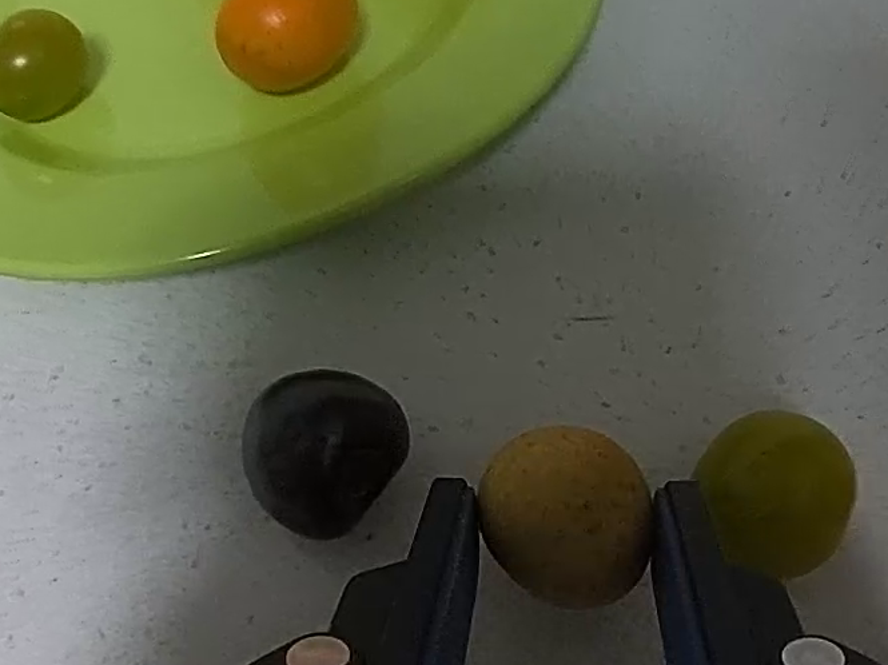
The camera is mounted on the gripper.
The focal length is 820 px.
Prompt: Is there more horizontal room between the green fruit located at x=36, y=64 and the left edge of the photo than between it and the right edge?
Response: no

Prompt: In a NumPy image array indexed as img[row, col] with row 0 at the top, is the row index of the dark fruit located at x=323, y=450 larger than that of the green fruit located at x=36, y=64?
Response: yes

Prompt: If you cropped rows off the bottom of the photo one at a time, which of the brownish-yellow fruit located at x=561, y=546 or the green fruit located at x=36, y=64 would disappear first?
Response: the brownish-yellow fruit

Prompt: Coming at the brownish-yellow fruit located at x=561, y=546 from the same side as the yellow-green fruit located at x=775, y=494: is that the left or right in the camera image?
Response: right

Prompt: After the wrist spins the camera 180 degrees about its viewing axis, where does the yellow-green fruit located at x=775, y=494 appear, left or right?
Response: left

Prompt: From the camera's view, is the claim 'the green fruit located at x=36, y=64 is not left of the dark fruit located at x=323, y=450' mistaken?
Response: yes

